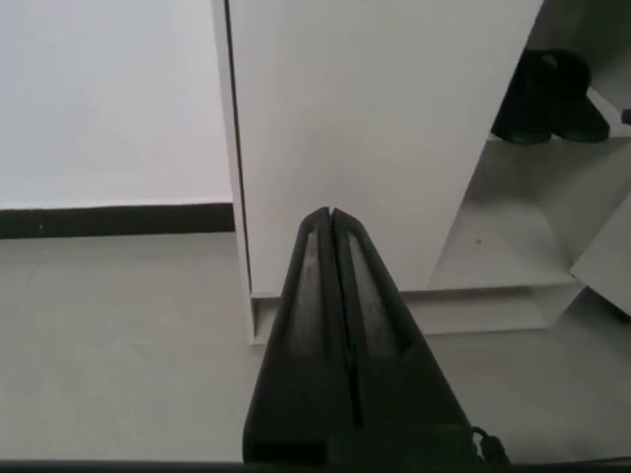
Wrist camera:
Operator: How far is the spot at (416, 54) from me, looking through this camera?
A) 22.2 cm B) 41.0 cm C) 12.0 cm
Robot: B
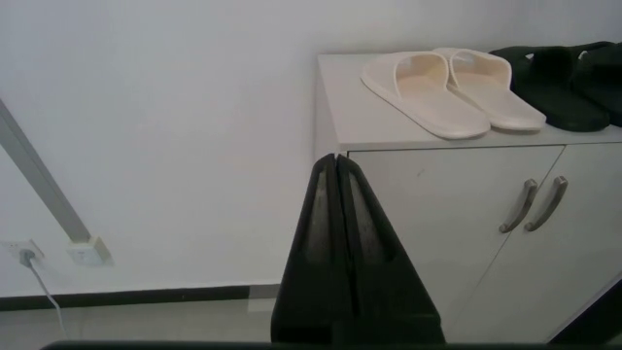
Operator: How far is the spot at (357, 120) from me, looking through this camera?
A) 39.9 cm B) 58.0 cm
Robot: A
